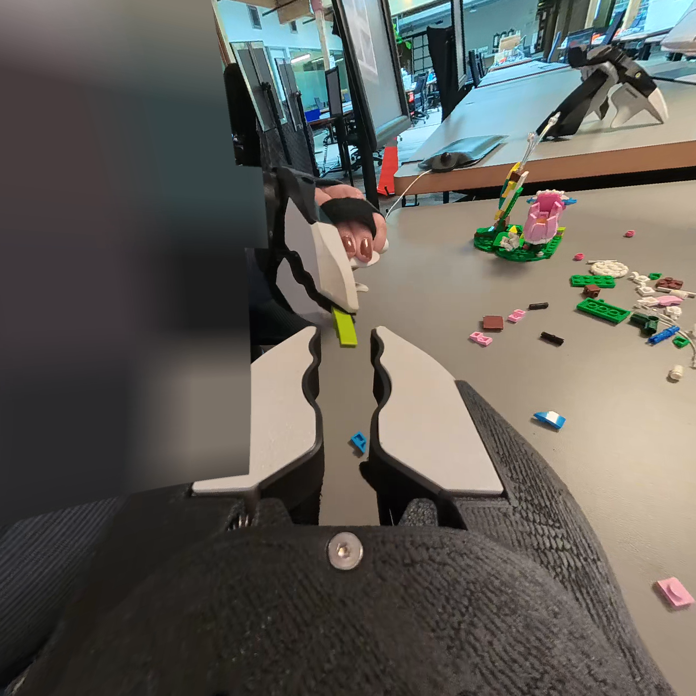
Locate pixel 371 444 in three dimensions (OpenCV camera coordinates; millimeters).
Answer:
(6, 25, 74)

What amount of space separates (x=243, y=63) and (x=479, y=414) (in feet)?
5.874

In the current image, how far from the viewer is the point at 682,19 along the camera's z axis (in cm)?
66.8

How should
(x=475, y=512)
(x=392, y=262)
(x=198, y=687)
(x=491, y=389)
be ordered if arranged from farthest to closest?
1. (x=392, y=262)
2. (x=491, y=389)
3. (x=475, y=512)
4. (x=198, y=687)

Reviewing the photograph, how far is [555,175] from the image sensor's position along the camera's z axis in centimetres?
45.4

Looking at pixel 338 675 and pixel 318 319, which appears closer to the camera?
pixel 338 675

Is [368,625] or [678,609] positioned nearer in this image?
[368,625]

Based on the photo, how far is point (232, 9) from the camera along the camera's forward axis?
482.8 cm

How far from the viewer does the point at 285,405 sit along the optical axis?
83 mm

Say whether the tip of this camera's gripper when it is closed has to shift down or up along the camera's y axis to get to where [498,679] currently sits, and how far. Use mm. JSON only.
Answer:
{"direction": "down", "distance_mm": 52}

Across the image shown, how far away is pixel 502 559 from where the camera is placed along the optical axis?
48 millimetres

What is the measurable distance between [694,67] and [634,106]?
2.585 feet

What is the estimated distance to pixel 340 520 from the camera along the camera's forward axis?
0.168 meters

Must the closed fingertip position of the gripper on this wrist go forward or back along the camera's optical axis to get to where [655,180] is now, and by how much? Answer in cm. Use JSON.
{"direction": "forward", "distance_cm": 29.8}

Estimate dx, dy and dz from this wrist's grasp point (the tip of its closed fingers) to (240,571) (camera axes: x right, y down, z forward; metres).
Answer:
(-0.017, 0.046, -0.097)

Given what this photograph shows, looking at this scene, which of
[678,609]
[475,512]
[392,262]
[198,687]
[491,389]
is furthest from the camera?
[392,262]

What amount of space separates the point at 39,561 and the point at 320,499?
19.1 centimetres

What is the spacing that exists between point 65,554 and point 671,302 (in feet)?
1.614

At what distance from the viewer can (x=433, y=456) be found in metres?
0.069

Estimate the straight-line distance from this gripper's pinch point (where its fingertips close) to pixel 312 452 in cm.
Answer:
8.2

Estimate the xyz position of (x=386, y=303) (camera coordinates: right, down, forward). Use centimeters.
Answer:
(4.3, -5.0, 32.7)

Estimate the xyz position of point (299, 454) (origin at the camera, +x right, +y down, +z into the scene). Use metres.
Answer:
(-0.012, 0.025, 0.069)

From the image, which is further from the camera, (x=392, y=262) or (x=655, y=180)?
(x=655, y=180)

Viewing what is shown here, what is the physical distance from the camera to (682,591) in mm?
118

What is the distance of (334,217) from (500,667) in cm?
19.8

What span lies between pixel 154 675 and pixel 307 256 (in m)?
0.163

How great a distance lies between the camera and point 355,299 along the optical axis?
0.155 metres
